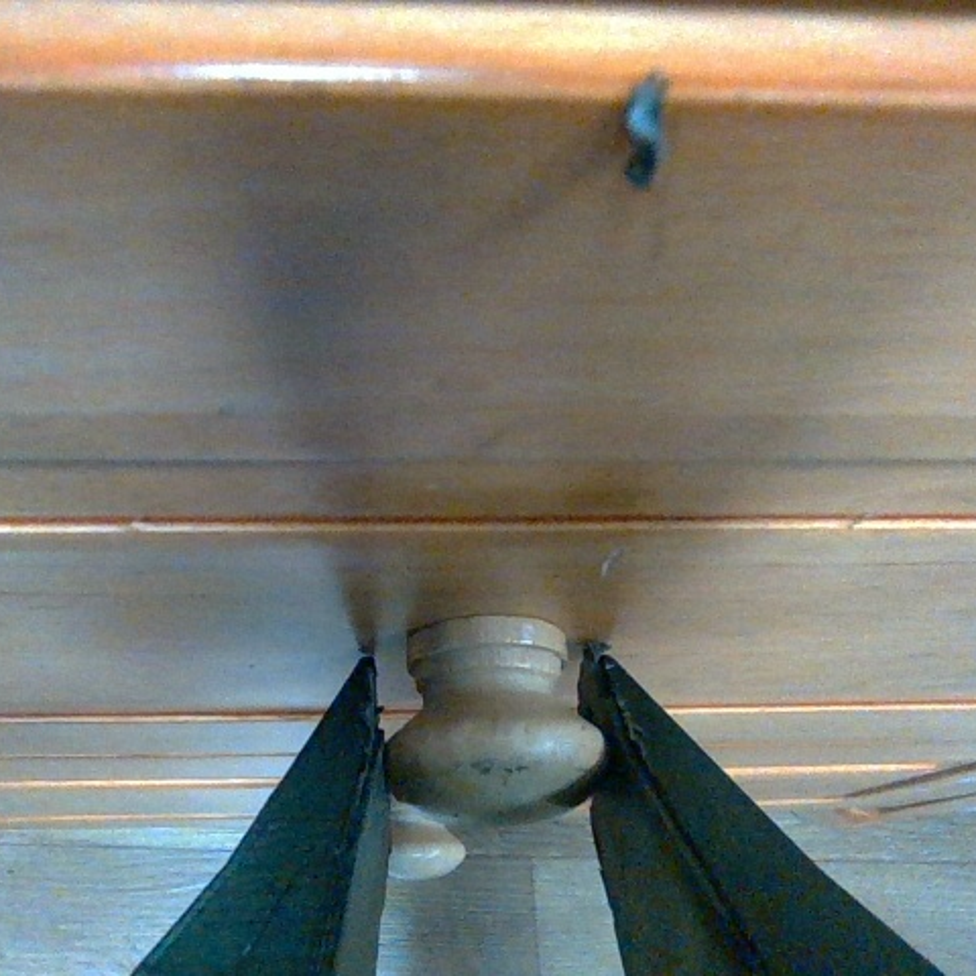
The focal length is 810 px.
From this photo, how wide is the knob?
About 1.7 centimetres
